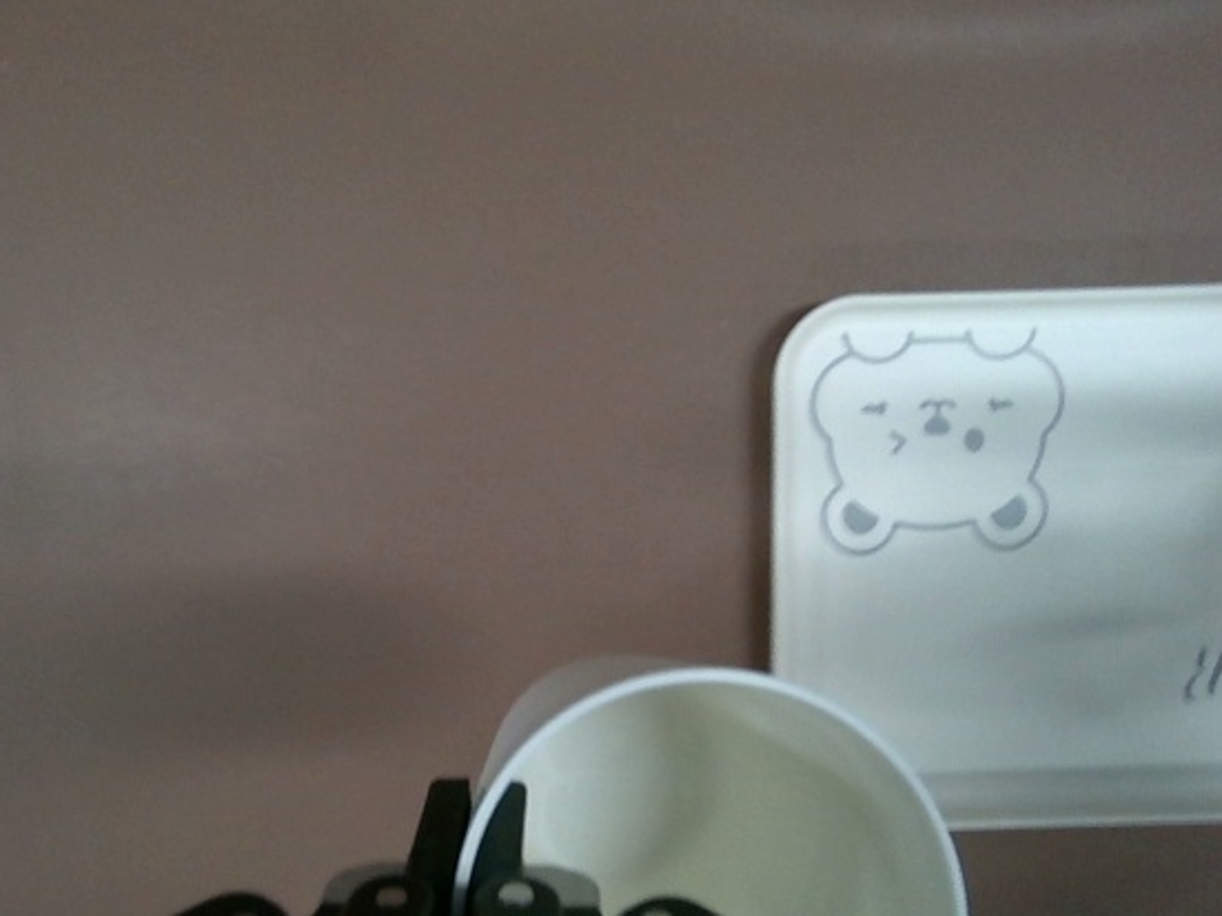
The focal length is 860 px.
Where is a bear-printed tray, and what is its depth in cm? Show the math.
Location: (1001, 464)
Edge pixels: (1001, 293), (1001, 826)
Size in pixels = 826 − 293 = 533 px
Real size ≈ 22.3 cm
Depth = focal length × real size ÷ size in pixels = 860 × 22.3 ÷ 533 = 36.0 cm
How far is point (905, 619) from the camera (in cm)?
35.8
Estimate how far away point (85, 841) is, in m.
0.374
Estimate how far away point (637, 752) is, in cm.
21.7
